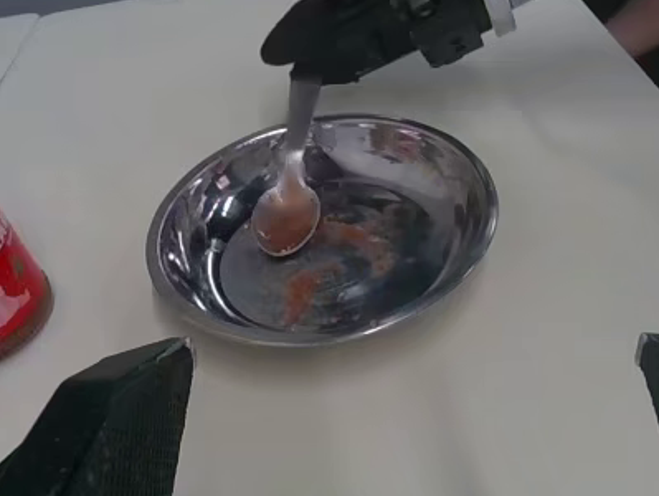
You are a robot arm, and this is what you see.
Question: Tell me how far into the scene the point at (x=156, y=311) sits, measured from the camera. Roughly is fine. Reply in plain English.
Answer: The point at (x=156, y=311) has a depth from the camera of 0.28 metres.

Question: How far away does the spoon seen at (x=284, y=207) sit from the point where this was shot? Roughly is fine. Reply in plain English.
Answer: The estimated depth of the spoon seen at (x=284, y=207) from the camera is 0.30 metres.

Question: Estimate the true distance between the spoon seen at (x=284, y=207) and the point at (x=128, y=286). Roughly is fine. Reply in plain English.
Answer: Taking depth into account, the spoon seen at (x=284, y=207) and the point at (x=128, y=286) are 0.08 metres apart.

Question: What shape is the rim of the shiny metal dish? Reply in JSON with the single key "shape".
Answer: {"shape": "round"}

Question: How far into the scene is the point at (x=128, y=286), counting from the camera? Roughly is fine. Reply in plain English.
Answer: The z-distance from the camera to the point at (x=128, y=286) is 0.29 metres.

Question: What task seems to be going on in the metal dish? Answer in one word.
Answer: Scooping

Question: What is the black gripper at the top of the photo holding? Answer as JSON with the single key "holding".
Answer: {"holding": "spoon"}

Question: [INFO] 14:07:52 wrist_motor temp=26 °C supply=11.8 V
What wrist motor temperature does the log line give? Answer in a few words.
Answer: 26 °C

